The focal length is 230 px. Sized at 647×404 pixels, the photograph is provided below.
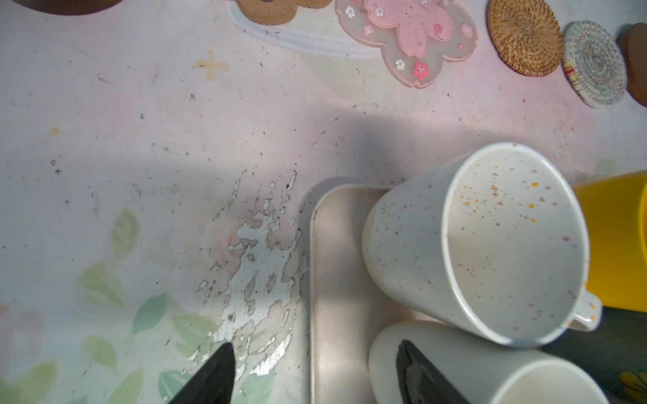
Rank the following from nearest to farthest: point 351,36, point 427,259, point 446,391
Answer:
point 446,391 → point 427,259 → point 351,36

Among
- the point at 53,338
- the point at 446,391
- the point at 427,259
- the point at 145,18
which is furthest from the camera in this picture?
the point at 145,18

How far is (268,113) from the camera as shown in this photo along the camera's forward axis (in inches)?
7.26

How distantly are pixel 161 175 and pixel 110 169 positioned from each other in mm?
31

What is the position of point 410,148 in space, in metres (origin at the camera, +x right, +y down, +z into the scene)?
(0.088, -0.057, 0.212)

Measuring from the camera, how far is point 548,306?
10.6 centimetres

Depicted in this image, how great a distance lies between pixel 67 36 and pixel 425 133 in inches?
11.30

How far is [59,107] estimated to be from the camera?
15.2 centimetres

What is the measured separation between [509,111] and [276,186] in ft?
0.869

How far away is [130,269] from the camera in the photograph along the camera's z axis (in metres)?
0.151

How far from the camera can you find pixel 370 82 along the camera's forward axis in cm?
21.0

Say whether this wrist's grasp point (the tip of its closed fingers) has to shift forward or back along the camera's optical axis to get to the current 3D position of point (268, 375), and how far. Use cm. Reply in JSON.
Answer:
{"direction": "forward", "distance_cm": 6.8}

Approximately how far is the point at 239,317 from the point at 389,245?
0.116 metres

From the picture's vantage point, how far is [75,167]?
5.94 inches

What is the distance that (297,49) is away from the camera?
7.73 inches

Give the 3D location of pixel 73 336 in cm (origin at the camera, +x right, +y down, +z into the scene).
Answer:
(-15.2, 7.1, 14.1)

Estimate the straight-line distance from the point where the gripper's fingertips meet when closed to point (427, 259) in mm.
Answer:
57

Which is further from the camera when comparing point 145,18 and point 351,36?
point 351,36

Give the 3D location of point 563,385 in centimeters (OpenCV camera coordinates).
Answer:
(10.7, 6.9, 9.8)

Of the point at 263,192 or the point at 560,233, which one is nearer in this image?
the point at 560,233

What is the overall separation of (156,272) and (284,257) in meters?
0.087

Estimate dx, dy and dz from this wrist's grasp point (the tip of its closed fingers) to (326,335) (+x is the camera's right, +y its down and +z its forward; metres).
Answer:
(0.007, 0.036, 0.077)

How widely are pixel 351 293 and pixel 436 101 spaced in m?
0.193

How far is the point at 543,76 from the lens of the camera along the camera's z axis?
26.5 centimetres

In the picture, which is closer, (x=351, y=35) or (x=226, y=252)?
(x=226, y=252)

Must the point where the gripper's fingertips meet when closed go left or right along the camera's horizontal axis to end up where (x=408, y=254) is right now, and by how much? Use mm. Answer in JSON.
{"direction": "right", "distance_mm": 45}

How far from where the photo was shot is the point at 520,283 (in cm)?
12.4
